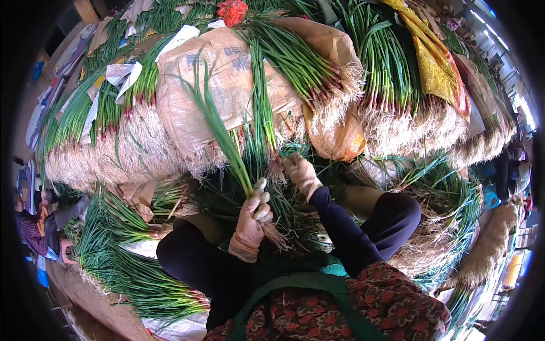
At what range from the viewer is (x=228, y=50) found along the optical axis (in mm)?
541

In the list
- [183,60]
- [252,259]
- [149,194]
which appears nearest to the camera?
[252,259]

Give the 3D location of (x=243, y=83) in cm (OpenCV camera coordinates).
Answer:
(-11.6, -29.2, 51.9)

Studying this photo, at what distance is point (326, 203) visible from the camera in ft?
1.313

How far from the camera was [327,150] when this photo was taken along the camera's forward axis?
0.601 metres

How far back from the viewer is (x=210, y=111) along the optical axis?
46.7cm

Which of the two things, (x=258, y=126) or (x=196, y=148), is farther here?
(x=258, y=126)

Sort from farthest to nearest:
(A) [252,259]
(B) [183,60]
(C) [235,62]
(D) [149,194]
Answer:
1. (D) [149,194]
2. (C) [235,62]
3. (B) [183,60]
4. (A) [252,259]

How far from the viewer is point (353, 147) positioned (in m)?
0.549

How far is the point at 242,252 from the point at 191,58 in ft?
1.946

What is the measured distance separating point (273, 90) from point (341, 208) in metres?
0.435

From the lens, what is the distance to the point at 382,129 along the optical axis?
0.435m

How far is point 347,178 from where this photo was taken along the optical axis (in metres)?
0.707

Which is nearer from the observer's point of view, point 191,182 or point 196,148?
point 196,148

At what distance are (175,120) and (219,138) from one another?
149 mm

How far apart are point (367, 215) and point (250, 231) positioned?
1.208 ft

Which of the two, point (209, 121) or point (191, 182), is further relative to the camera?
point (191, 182)

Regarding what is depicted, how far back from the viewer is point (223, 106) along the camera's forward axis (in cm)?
49.5

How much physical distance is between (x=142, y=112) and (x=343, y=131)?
62.1cm

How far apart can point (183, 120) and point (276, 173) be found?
0.331m

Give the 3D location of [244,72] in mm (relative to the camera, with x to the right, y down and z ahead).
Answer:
(-117, -343, 529)

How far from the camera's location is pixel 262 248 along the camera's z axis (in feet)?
1.906

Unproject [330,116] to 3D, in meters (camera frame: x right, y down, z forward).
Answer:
(0.161, -0.168, 0.506)
